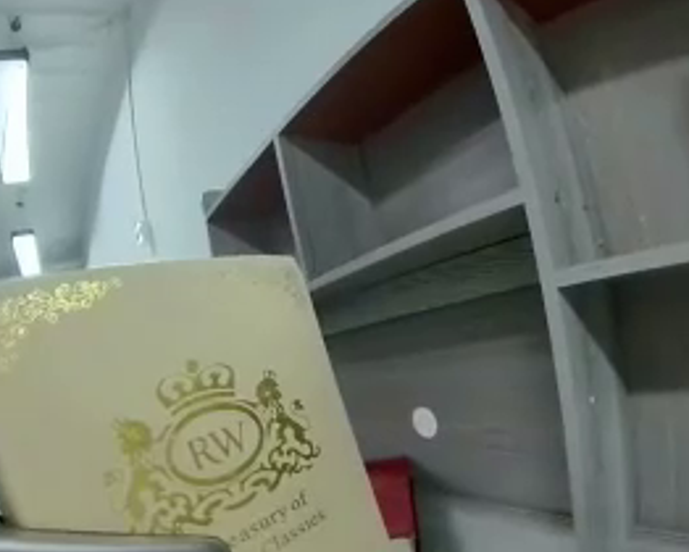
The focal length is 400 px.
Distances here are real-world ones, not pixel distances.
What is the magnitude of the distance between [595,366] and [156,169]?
1.56m

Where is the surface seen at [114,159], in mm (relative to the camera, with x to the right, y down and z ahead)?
(-1230, -669, 2107)

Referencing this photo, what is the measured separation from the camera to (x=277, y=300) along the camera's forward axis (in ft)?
0.64

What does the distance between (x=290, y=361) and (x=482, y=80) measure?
38.6 centimetres

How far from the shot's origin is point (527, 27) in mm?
334

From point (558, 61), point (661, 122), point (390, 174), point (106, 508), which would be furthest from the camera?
point (390, 174)

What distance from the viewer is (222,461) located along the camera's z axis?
14.8cm

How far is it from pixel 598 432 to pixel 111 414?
31.9 cm

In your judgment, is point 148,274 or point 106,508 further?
point 148,274

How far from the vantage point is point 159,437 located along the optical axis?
0.14m

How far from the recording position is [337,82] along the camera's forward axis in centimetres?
43.9

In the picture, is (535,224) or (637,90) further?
(637,90)

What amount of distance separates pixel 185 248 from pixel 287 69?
0.71 meters

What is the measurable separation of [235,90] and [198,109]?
0.24m

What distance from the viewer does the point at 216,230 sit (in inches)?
29.85

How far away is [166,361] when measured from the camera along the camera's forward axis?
0.495ft

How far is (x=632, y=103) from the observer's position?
0.30 metres

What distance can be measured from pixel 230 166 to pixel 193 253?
36.3 centimetres

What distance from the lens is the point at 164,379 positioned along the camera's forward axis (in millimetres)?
148

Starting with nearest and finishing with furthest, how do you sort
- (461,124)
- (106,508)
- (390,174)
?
(106,508)
(461,124)
(390,174)

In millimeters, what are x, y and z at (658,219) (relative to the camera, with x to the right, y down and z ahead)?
(267, -66, 290)

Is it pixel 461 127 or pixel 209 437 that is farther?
pixel 461 127

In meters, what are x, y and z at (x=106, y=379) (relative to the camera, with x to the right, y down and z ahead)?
(-0.088, 0.033, 0.135)
